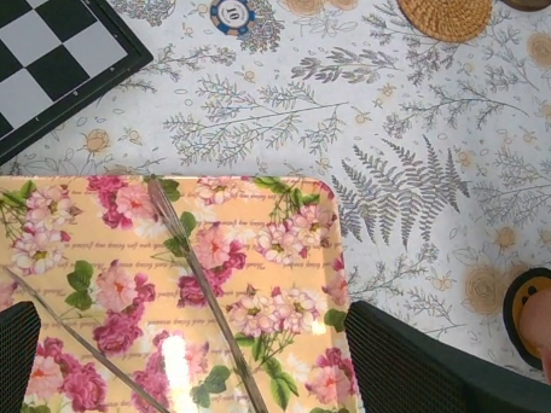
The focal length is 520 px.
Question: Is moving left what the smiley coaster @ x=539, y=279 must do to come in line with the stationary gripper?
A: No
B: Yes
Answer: B: Yes

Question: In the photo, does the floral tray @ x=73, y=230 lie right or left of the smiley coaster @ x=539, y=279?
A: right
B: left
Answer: B: left

